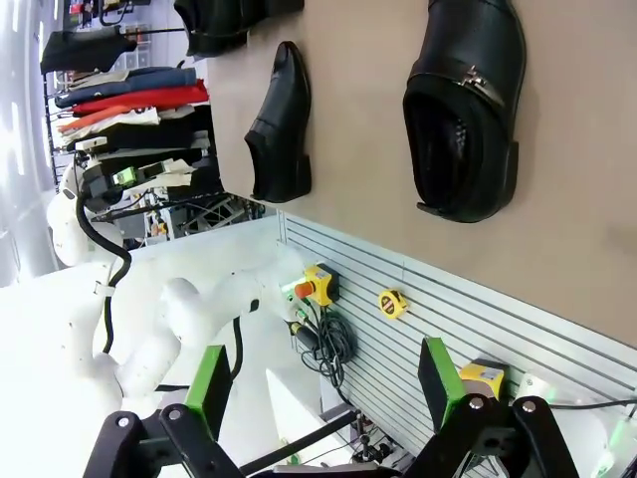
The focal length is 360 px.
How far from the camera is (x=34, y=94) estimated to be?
4175mm

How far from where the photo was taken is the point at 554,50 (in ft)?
0.767

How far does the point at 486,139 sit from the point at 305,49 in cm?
39.8

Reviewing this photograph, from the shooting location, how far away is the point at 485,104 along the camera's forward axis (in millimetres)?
250

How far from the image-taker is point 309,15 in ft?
1.633

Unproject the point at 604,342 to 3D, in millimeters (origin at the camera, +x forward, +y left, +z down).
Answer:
(365, -385, 130)

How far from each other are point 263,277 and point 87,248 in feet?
1.525

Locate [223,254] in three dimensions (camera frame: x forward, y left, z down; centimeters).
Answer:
(203.2, 55.1, 5.0)

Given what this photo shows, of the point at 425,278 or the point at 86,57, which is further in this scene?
the point at 86,57

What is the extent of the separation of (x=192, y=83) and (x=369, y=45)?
151.9cm

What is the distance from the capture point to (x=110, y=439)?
3.05 inches

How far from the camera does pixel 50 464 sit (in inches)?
40.53

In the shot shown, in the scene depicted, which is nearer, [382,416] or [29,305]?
[382,416]

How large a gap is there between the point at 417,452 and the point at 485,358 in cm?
39.6

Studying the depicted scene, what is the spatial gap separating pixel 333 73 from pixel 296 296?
24.74 inches

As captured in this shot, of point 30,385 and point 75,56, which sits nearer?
point 30,385

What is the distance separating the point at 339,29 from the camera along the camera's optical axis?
0.453m

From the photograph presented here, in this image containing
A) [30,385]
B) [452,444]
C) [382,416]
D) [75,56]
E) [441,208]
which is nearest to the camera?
[452,444]

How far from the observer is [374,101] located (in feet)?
1.459

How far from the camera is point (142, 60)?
16.217ft

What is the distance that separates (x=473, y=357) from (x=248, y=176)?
2.103ft

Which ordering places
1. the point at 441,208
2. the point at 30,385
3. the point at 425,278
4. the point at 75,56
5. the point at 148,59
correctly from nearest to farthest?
the point at 441,208 → the point at 425,278 → the point at 30,385 → the point at 75,56 → the point at 148,59

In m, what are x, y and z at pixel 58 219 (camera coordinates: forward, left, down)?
(0.641, 0.568, -0.057)
